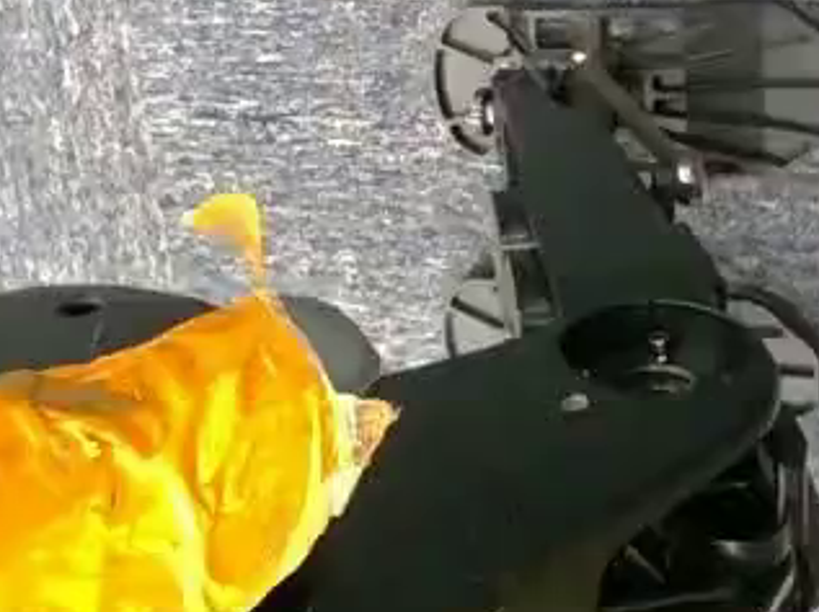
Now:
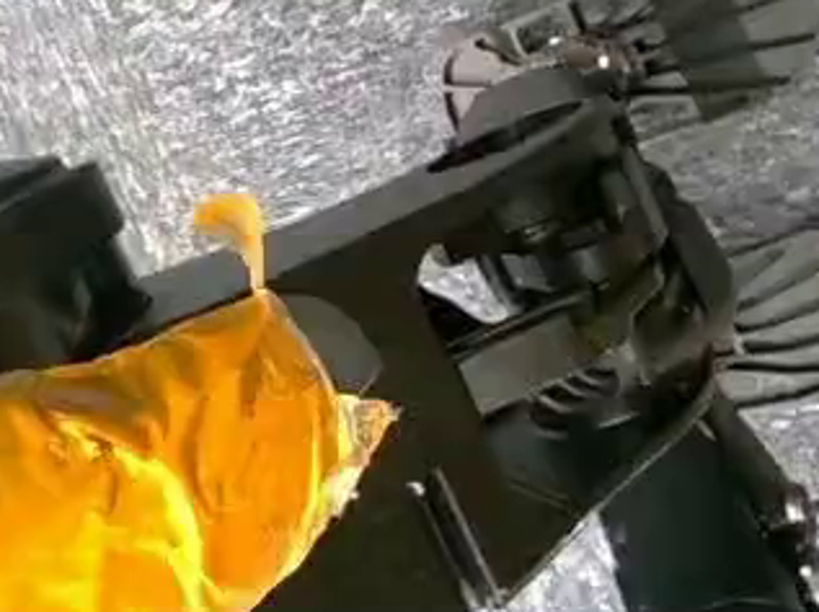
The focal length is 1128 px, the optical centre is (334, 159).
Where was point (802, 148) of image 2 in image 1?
[767, 222]
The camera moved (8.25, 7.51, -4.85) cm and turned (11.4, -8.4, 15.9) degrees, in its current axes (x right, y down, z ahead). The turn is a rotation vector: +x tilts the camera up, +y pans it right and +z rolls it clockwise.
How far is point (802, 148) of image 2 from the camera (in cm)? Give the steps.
Match in image 1: (767, 222)
Lens distortion: small
With the camera's turn undone = (767, 222) rotated by (-11.4, 8.4, -15.9) degrees = (1013, 304)
Parallax in x = 1013 − 802 = 211 px
Pixels from centre = 1013 − 334 = 679 px
Depth = (focal length × move right − pixels from centre × move ahead) ÷ parallax = (1128 × 8.25 − 679 × (-4.85)) ÷ 211 = (9306 − (-3293.15)) ÷ 211 = 12599.15 ÷ 211 = 59.7 cm
